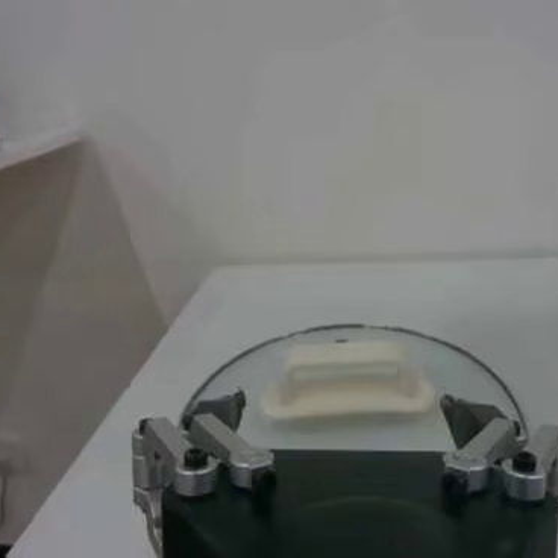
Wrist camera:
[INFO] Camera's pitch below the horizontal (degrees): 27°
